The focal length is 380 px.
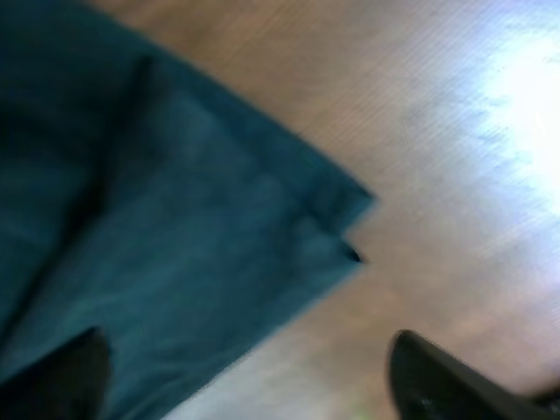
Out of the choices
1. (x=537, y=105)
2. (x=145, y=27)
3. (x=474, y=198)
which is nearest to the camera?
(x=145, y=27)

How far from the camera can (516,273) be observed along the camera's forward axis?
0.212 metres

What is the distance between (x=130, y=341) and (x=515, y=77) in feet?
0.788

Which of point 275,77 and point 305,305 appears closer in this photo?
point 275,77

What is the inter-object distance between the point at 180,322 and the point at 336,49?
0.168 m

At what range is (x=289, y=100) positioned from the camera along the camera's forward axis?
16.4cm

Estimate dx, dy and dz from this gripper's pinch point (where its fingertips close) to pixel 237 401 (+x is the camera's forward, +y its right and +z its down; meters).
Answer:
(0.170, -0.022, 0.101)

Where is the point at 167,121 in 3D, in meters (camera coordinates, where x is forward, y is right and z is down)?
(0.165, -0.050, -0.039)

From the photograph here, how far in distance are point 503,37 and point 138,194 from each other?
0.170 meters

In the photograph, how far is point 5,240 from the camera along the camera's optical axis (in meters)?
0.193

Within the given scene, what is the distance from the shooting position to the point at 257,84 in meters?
0.160

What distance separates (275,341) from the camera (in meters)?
0.235

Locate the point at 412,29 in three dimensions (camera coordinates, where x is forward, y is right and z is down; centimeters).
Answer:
(15.2, 5.2, -7.1)

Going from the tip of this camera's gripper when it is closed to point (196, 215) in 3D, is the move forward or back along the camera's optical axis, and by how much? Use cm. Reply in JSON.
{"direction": "forward", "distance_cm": 9.3}

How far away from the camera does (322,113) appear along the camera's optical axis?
16.7 centimetres

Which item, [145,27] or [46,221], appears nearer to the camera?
[145,27]

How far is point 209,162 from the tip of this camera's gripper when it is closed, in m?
0.101

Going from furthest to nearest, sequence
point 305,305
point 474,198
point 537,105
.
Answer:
point 305,305 → point 474,198 → point 537,105

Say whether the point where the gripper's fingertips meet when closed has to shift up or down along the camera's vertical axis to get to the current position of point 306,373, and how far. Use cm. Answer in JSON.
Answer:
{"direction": "down", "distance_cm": 7.3}

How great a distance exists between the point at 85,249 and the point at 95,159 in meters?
0.053

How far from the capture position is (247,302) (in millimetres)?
212

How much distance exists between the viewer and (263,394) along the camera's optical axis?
0.856 ft

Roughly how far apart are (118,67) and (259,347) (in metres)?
0.176

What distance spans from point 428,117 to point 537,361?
181 millimetres

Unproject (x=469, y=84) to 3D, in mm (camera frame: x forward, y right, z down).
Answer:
(162, 78, -52)

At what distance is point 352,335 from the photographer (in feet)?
0.764
